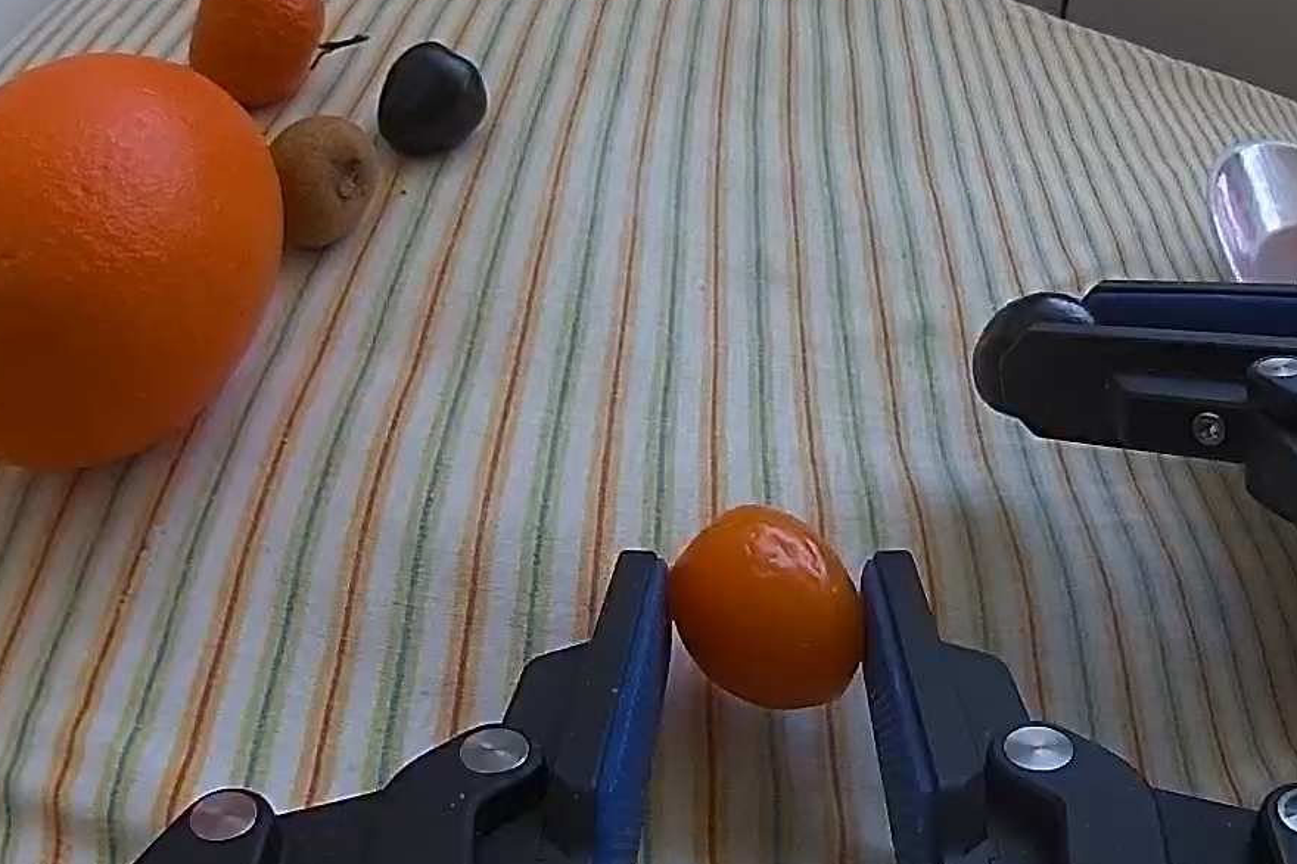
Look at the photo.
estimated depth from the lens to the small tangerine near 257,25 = 17.7 cm
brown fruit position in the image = 323,180
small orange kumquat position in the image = 770,608
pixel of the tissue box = tissue box not visible
